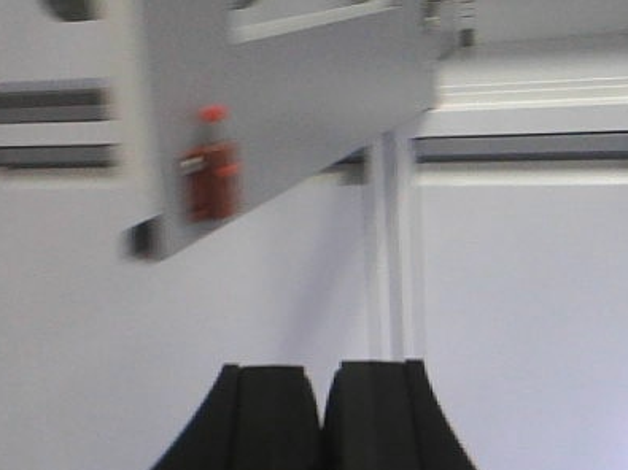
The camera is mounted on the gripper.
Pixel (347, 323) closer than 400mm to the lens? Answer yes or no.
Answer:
no
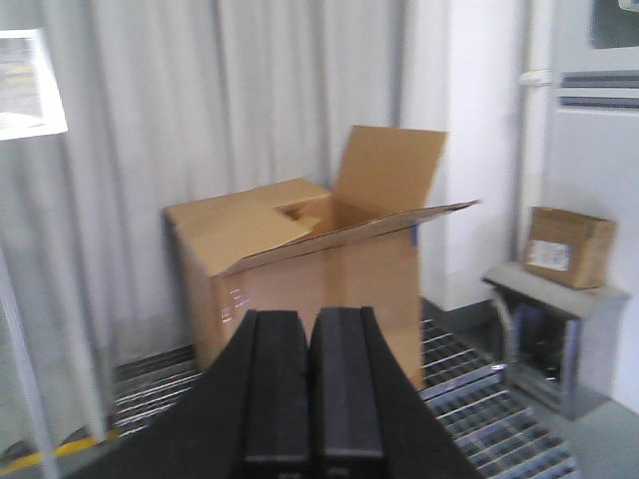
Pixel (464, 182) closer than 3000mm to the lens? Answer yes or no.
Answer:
yes
